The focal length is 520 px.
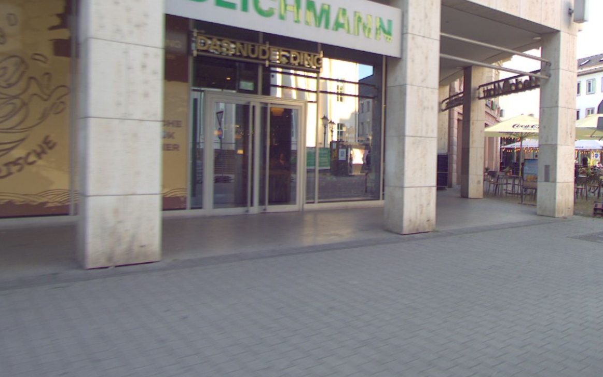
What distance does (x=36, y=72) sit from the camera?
8.67m

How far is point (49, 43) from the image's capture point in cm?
874

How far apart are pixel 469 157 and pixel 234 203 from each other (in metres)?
7.89

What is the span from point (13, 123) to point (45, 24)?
163cm

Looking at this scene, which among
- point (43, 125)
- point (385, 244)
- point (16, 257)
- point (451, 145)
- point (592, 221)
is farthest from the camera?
point (451, 145)

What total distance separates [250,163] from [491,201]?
7473 millimetres

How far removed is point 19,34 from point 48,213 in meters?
2.77

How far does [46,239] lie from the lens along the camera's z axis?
25.2ft

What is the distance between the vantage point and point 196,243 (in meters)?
7.53

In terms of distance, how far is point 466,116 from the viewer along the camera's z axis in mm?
16605

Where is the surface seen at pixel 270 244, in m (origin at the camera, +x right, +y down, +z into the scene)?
(-0.42, 0.77, 7.57)

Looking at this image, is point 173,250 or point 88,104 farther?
point 173,250

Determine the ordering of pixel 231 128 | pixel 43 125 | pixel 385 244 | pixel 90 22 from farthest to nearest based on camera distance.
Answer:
pixel 231 128 → pixel 43 125 → pixel 385 244 → pixel 90 22

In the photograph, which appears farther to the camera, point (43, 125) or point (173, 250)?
point (43, 125)

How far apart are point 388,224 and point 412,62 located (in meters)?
2.78

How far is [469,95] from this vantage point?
16281 millimetres

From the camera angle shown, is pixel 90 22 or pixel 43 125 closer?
pixel 90 22

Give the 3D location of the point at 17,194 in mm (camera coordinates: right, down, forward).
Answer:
(-4467, 80, 8665)

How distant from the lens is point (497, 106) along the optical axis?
33.8m

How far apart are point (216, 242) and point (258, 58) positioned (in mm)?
4511

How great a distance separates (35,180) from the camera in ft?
28.8

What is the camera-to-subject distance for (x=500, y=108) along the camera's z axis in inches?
1389

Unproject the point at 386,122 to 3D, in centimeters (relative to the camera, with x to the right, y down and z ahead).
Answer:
(153, -113, 899)
